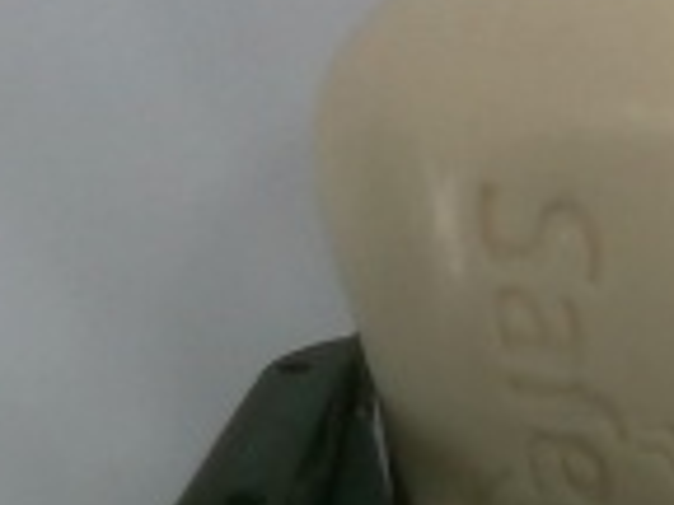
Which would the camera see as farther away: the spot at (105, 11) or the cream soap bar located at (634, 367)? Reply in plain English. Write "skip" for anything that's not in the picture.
The spot at (105, 11) is the farther one.

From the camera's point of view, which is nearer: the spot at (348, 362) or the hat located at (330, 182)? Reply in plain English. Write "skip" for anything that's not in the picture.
skip

